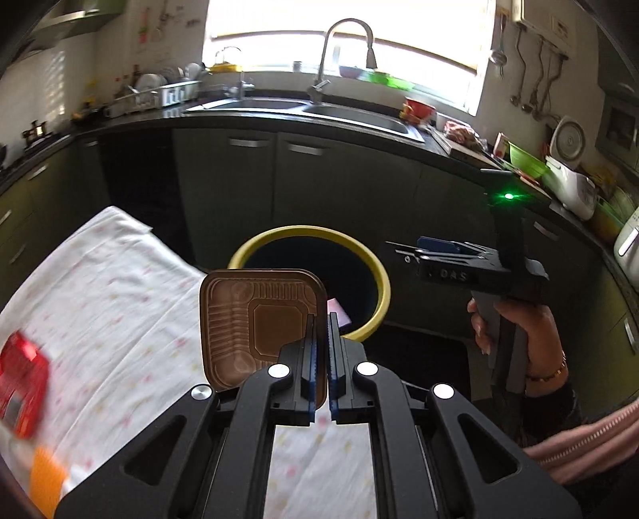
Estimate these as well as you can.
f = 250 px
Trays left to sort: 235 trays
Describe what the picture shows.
A black gripper holds a brown plastic tray near a yellow-rimmed bin in a kitchen with dark cabinets, while a person's hand holds another device on the right.
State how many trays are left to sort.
There are 235 trays left to sort.
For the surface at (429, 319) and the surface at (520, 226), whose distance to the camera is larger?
the surface at (429, 319)
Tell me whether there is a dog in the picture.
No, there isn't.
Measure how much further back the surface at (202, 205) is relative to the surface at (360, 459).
69.0 cm
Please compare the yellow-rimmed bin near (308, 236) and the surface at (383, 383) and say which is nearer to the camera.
the surface at (383, 383)
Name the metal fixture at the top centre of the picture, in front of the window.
It is a curved kitchen faucet.
